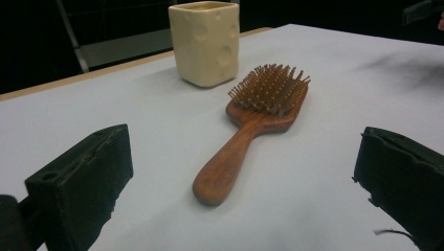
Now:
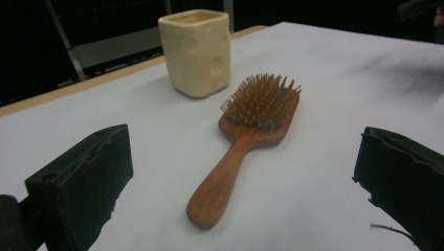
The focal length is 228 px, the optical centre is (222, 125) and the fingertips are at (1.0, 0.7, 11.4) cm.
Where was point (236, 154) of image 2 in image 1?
[244, 136]
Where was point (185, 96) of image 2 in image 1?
[193, 86]
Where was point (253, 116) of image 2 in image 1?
[262, 101]
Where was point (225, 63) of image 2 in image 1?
[233, 53]
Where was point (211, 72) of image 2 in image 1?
[219, 61]
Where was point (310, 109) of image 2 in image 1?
[318, 100]
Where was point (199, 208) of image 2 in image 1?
[206, 184]
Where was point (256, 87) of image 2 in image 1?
[264, 74]
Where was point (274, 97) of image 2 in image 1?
[284, 83]
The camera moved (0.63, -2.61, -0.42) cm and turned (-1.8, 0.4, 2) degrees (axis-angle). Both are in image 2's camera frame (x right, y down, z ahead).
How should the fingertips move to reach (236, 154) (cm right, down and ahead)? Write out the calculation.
Match in image 1: (244, 136)
Lens distortion: small
Without the rotation = (244, 136) rotated by (1.8, -0.4, -2) degrees = (243, 128)
Shift in y = 128 − 154 = -26 px
Pixels from centre = 128 − 125 = 3 px
Depth = (focal length × move down − pixels from centre × move ahead) / shift = (228 × (-2.61) − 3 × (-0.42)) / (-26) = (-595.08 − (-1.26)) / (-26) = -593.82 / (-26) = 22.8 cm
Right of the camera = (x − centre x) × depth / focal length = (236 − 222) × 22.8 / 228 = 1.4 cm
Down from the camera = (y − centre y) × depth / focal length = (154 − 125) × 22.8 / 228 = 2.9 cm
From the fingertips = (right, down, depth) − fingertips = (1.4, 2.9, 22.8) − (1.0, 0.7, 11.4) = (0.4, 2.2, 11.4) cm
If I closed now, would that point be between the fingertips? no
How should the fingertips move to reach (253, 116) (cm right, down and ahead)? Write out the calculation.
Match in image 1: (262, 101)
Lens distortion: small
Without the rotation = (262, 101) rotated by (1.8, -0.4, -2) degrees = (260, 92)
Shift in y = 92 − 116 = -24 px
Pixels from centre = 92 − 125 = -33 px
Depth = (focal length × move down − pixels from centre × move ahead) / shift = (228 × (-2.61) − (-33) × (-0.42)) / (-24) = (-595.08 − 13.86) / (-24) = -608.94 / (-24) = 25.4 cm
Right of the camera = (x − centre x) × depth / focal length = (253 − 222) × 25.4 / 228 = 3.5 cm
Down from the camera = (y − centre y) × depth / focal length = (116 − 125) × 25.4 / 228 = -1.0 cm
From the fingertips = (right, down, depth) − fingertips = (3.5, -1.0, 25.4) − (1.0, 0.7, 11.4) = (2.5, -1.7, 14.0) cm
If I closed now, would that point be between the fingertips? no
